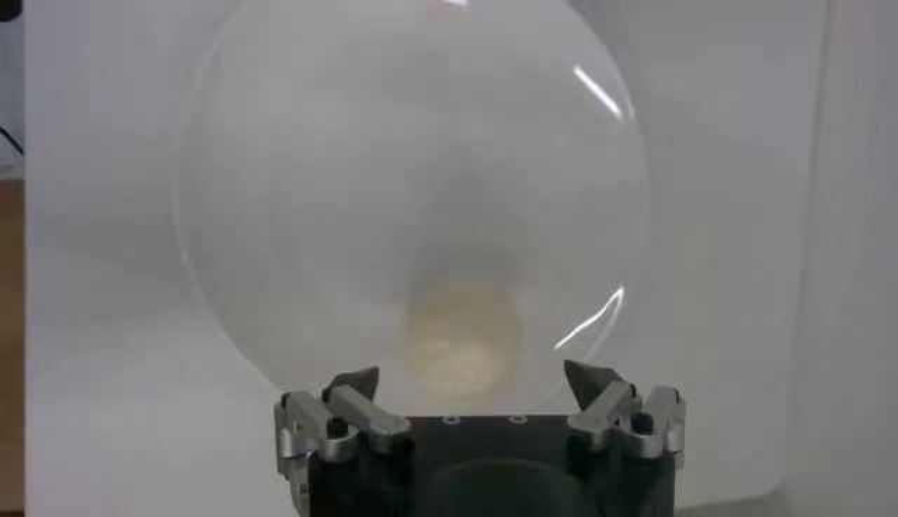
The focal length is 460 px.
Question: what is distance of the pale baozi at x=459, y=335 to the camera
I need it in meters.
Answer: Somewhere near 0.329 meters.

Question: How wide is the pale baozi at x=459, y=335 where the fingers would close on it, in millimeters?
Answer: Something like 85 millimeters.

